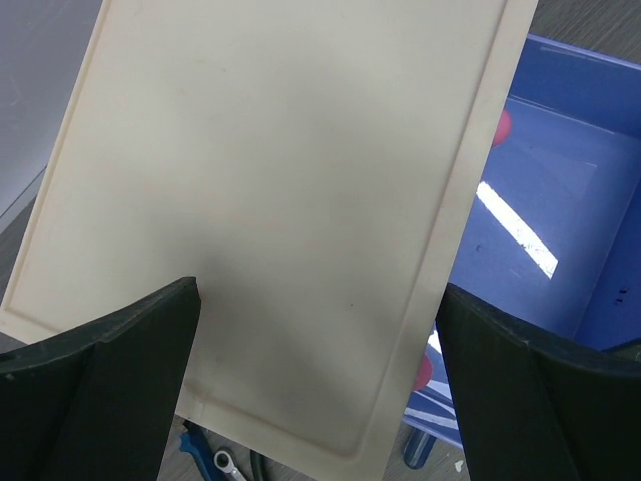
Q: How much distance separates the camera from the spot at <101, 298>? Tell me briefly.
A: The camera is 154 mm from the spot at <101, 298>.
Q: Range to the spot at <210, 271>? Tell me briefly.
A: Its depth is about 147 mm.
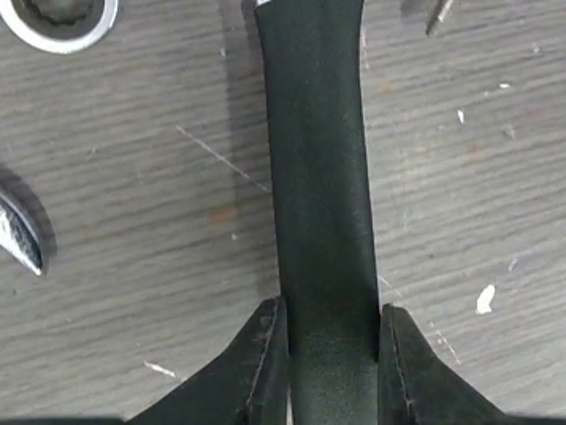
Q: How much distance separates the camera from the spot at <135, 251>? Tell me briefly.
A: The camera is 149 mm from the spot at <135, 251>.
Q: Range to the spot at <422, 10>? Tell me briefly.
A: Its depth is about 143 mm.
